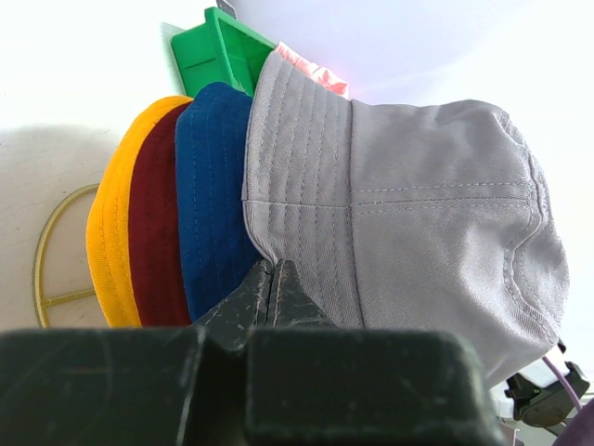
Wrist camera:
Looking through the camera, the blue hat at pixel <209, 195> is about 15 centimetres away.
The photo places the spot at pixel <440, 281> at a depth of 15 centimetres.
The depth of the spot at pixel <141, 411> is 3 centimetres.
